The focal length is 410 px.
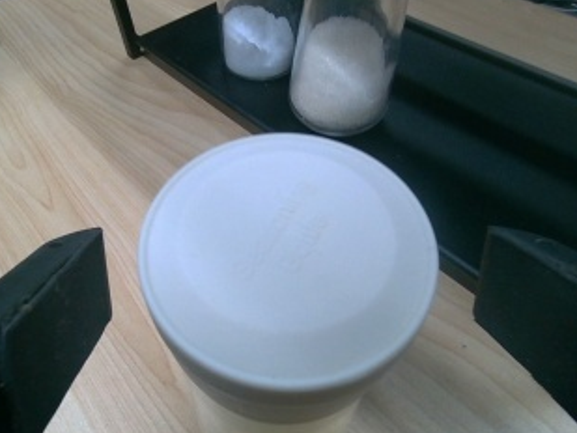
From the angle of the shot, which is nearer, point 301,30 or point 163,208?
point 163,208

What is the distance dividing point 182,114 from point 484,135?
0.203 metres

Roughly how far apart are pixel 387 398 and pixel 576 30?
1.223ft

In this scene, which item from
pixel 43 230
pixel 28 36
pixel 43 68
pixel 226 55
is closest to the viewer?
pixel 43 230

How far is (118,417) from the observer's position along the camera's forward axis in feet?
0.538

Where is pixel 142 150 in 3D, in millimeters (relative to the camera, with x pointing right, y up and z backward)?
(-98, 45, -265)

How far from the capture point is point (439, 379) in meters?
0.178

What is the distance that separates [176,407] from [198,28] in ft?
0.978

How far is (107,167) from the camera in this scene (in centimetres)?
25.5

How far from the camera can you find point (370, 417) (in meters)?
0.168

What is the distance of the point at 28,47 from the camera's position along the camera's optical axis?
0.340 m

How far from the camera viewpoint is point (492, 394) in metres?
0.175

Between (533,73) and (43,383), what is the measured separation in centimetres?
34.7

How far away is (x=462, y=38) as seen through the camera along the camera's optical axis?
33.1 cm

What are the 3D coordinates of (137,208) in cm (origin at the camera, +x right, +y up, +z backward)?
(-9.0, 0.5, -23.5)

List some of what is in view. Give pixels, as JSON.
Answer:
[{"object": "jar", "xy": [286, 271]}]

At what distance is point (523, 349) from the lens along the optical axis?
0.276ft

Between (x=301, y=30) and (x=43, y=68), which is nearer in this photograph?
(x=301, y=30)
